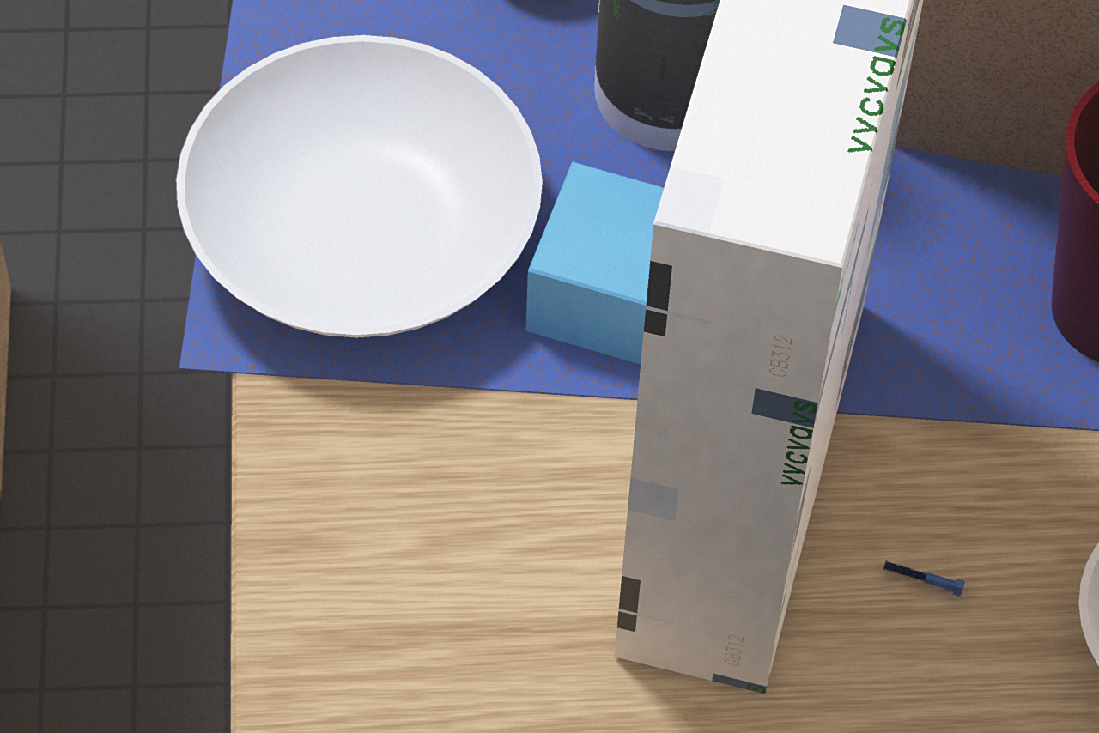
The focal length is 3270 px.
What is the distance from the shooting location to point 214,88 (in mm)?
2125

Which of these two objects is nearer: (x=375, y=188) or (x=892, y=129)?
(x=892, y=129)

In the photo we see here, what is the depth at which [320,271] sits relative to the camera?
1265 millimetres

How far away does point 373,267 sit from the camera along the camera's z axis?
126.6 centimetres

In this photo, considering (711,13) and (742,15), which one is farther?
(711,13)

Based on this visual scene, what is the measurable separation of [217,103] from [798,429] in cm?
34.5

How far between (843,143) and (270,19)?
428 mm

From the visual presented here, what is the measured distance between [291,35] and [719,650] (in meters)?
0.334

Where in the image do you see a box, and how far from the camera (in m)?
[754, 322], 0.977 m

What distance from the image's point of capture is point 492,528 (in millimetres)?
1213

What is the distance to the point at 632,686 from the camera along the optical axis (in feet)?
3.870

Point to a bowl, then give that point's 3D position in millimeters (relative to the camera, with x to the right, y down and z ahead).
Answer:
(359, 185), at (-75, -71, 1286)

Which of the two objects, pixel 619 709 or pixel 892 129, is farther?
pixel 619 709

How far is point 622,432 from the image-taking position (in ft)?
4.055

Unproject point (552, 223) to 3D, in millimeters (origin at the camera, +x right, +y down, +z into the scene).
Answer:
(1, -54, 1231)

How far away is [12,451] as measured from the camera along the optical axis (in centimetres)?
197.8

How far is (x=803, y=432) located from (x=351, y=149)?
0.333 metres

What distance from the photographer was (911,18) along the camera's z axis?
1.028m

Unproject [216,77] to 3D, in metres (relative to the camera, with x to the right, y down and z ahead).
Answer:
(-0.217, -0.188, 2.129)
